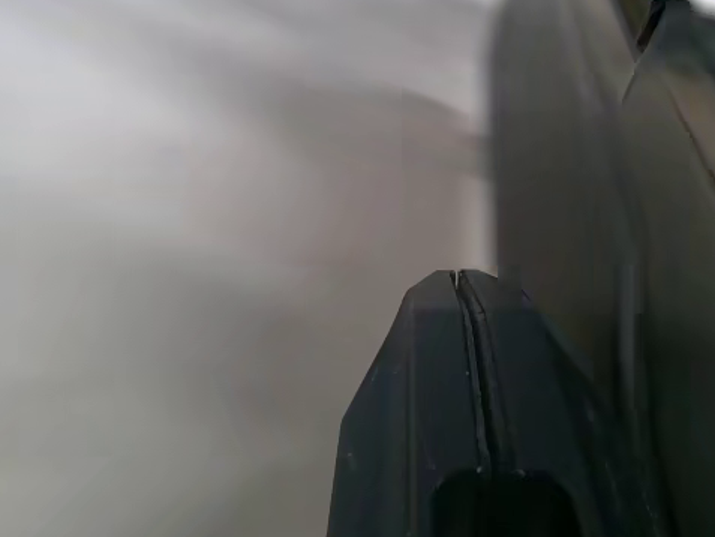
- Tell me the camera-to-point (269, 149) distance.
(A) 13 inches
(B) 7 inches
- B
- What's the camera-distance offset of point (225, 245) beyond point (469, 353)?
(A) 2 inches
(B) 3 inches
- B
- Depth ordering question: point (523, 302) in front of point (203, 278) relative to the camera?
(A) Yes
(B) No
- A
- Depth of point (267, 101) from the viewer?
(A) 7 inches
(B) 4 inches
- A
